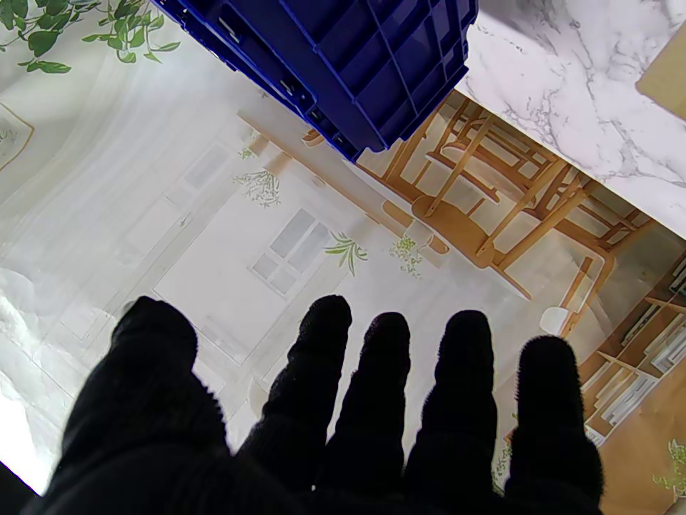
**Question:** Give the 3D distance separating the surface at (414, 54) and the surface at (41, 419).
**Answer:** About 35.9 in.

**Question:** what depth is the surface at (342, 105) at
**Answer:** Close to 8.4 in.

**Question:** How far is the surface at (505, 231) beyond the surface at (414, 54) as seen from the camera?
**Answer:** Roughly 18.8 in farther from the camera.

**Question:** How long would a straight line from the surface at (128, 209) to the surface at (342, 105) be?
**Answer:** Just about 26.9 in.

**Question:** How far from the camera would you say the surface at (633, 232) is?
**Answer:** It's roughly 24.9 in from the lens.

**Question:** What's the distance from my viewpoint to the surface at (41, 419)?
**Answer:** About 29.0 in.

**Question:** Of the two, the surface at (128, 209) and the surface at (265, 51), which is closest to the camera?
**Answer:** The surface at (265, 51) is nearer.

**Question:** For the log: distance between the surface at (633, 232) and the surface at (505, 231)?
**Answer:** ~7.7 in

